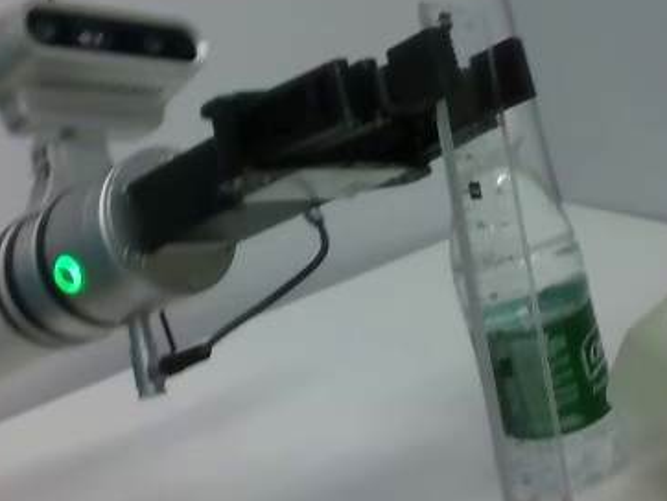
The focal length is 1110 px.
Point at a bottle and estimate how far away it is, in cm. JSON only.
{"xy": [592, 448], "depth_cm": 51.0}
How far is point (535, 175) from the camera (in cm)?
50.6
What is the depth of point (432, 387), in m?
0.669
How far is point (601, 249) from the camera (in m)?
0.827
